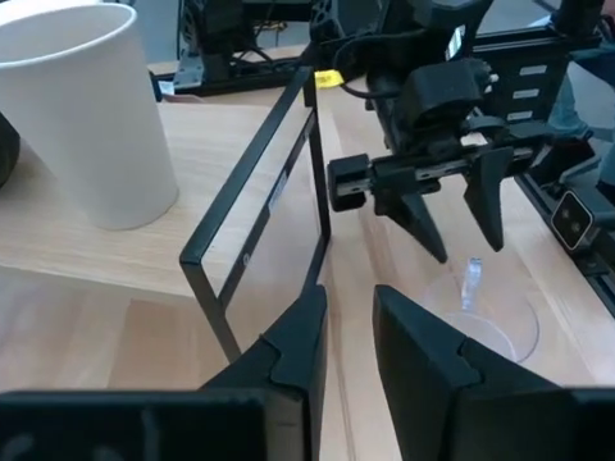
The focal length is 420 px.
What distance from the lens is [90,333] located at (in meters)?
0.385

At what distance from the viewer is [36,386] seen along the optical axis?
350 millimetres

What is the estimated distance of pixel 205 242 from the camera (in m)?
0.189

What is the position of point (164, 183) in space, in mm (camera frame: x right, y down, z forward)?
(-86, -28, 251)

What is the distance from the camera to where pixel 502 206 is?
45.3cm

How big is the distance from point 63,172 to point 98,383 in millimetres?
209

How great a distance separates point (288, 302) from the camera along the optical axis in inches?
15.26

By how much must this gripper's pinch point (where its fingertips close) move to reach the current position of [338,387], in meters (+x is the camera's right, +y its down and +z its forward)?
(0.013, 0.103, 0.214)

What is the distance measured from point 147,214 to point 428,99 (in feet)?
0.677

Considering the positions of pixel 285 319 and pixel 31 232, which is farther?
pixel 31 232

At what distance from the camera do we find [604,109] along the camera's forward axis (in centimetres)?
182.0

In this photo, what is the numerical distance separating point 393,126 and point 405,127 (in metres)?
0.020

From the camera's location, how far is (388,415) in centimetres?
30.4

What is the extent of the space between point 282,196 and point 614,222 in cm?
33.3

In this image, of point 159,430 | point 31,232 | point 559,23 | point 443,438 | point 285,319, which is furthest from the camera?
point 559,23

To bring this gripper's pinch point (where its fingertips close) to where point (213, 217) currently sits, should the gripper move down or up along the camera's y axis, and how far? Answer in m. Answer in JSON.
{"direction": "up", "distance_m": 0.027}

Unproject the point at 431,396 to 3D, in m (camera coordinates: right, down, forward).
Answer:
(0.020, 0.027, 0.066)

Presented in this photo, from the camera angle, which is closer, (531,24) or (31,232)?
(31,232)

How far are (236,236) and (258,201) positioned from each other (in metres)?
0.032

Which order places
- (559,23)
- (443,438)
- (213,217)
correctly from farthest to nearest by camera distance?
(559,23)
(213,217)
(443,438)

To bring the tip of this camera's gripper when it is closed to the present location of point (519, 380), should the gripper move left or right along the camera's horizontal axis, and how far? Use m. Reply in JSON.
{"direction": "right", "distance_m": 0.019}

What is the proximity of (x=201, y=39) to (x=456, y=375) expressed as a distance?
2.374ft

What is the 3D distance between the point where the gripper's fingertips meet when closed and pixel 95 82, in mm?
157

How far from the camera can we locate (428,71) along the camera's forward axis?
11.83 inches

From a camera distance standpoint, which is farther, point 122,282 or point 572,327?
point 572,327

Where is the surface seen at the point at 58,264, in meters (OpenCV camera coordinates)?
(-0.142, 0.019, 0.236)

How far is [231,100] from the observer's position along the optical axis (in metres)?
0.710
